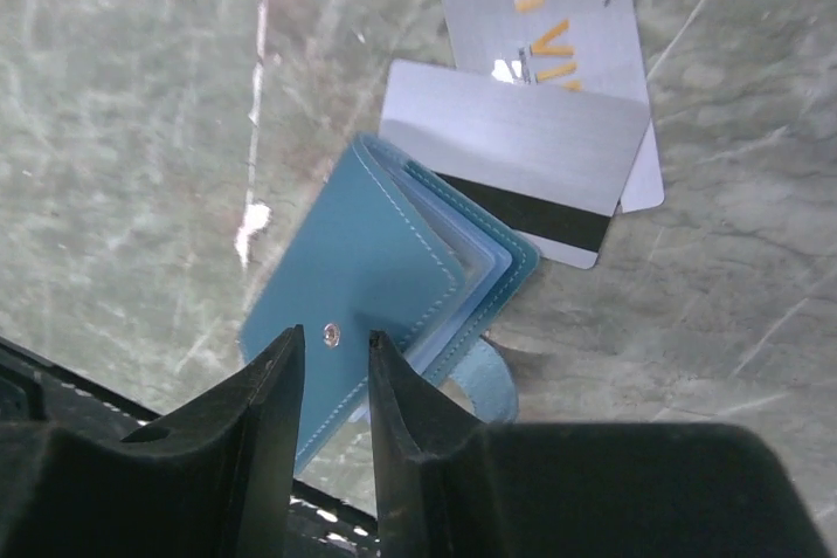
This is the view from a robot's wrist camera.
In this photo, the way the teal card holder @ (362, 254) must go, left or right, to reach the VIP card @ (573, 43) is right.
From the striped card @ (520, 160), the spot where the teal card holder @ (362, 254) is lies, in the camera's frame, 5.4cm left, 3.2cm down and 0.6cm back.
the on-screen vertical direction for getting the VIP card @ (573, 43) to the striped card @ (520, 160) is down
